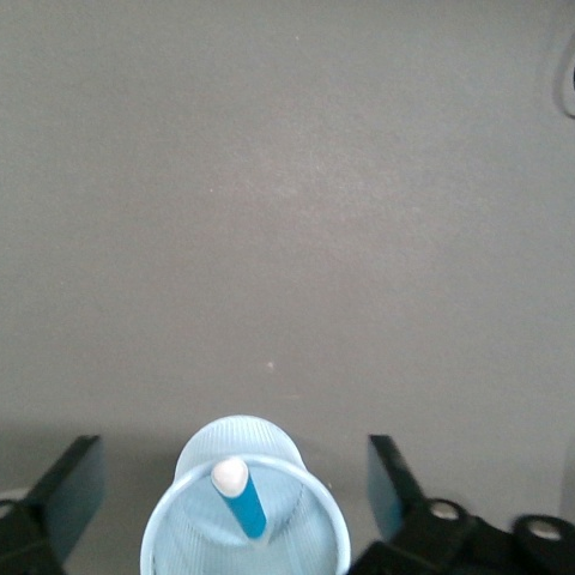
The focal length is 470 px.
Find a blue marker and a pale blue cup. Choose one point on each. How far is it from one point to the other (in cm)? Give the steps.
Blue marker: pixel (232, 482), depth ≈ 17.0 cm
Pale blue cup: pixel (193, 538), depth ≈ 24.7 cm
Offset in the image plane ≈ 6.7 cm
Depth offset = 24.7 - 17.0 = 7.7 cm
Total distance = √(offset in the image plane² + depth offset²) = √(6.7² + 7.7²) = 10.2 cm
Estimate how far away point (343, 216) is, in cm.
30.0
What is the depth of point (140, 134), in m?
0.291
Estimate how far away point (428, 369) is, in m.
0.301
